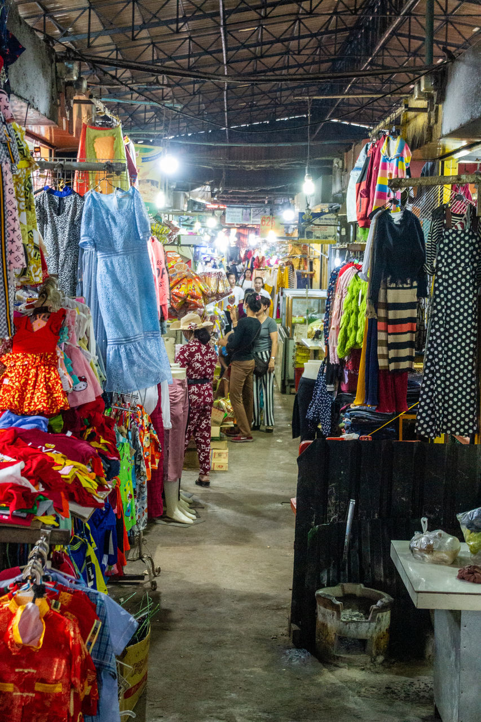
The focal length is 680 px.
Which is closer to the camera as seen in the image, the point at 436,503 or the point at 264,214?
the point at 436,503

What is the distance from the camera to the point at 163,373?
4.20 m

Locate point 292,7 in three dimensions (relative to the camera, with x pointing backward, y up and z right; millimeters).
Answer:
(-11461, 5935, 872)

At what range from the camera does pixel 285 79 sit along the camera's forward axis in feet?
22.5

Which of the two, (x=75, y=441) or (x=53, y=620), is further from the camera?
(x=75, y=441)

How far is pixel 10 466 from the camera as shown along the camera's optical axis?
264 centimetres

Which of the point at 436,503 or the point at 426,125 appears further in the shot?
the point at 426,125

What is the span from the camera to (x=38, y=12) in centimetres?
800

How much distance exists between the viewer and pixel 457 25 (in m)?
11.1

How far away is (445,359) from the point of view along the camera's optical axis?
4.31 m

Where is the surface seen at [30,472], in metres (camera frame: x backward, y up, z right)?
(-2.64, -0.43, -0.81)

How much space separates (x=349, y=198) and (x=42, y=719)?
5.21 meters

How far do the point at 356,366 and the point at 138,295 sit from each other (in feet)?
8.47

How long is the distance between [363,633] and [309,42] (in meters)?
12.6

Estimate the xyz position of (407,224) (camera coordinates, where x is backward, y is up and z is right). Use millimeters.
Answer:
(-4758, 950, 1164)

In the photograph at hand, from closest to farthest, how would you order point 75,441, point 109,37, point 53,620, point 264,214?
point 53,620 < point 75,441 < point 109,37 < point 264,214

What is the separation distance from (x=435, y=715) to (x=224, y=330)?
7915mm

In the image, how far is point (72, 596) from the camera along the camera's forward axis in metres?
2.28

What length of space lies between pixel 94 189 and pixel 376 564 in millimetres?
2941

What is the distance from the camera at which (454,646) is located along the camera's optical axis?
3.12 metres

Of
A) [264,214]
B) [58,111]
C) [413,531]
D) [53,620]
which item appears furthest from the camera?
[264,214]

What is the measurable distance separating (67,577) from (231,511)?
4405mm

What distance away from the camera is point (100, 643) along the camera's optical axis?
7.59ft
